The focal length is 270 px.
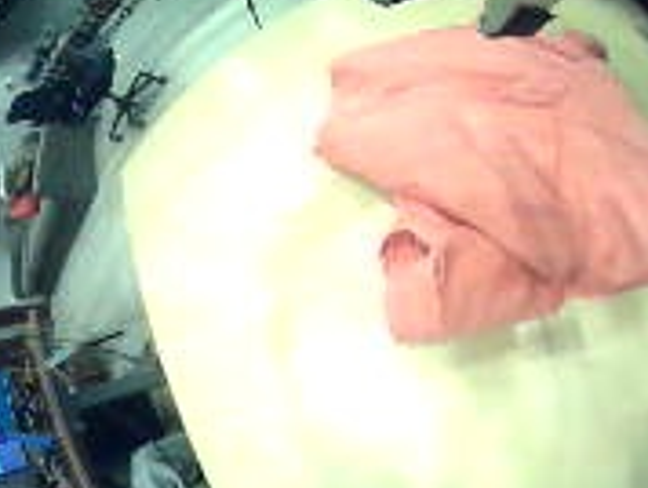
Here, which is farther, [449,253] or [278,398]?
[278,398]

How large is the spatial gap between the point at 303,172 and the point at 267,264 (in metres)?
0.100

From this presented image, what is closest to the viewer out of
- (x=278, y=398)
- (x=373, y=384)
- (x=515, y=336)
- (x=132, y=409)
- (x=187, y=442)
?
(x=515, y=336)

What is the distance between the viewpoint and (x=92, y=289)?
2.001 meters

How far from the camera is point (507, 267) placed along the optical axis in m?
0.151

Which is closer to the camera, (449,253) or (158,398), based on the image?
(449,253)

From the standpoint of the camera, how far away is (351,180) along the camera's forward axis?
0.269m

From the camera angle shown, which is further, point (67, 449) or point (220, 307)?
point (67, 449)

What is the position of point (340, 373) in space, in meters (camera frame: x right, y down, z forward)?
(0.016, 0.117, 0.232)

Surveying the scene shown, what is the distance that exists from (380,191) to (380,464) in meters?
0.256

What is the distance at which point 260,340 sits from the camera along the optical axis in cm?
27.5

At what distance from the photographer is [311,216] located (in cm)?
27.8

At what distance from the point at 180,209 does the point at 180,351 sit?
19.9 centimetres

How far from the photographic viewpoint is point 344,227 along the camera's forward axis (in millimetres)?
261

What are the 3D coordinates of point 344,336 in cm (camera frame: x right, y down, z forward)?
(1.9, 8.2, 23.9)

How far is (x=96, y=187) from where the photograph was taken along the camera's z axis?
2.203 metres

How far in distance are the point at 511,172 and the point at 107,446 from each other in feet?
6.647

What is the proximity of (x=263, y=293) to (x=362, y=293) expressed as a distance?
107 mm

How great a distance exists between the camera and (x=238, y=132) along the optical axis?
346 millimetres

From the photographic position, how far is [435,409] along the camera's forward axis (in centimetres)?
19.1

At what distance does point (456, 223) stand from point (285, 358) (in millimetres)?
199

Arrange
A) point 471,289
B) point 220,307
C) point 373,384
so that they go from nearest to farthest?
point 471,289, point 373,384, point 220,307

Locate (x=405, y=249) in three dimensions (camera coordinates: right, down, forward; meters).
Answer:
(0.061, 0.002, 0.210)
